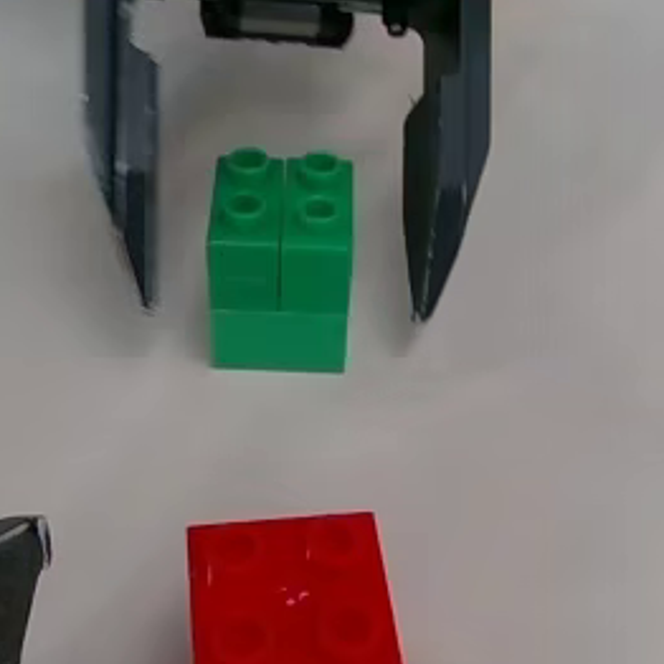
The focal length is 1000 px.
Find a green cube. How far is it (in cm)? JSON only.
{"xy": [249, 193], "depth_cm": 20.3}
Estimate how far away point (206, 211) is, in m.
0.26
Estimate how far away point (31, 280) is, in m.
0.24
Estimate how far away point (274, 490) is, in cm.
20.8
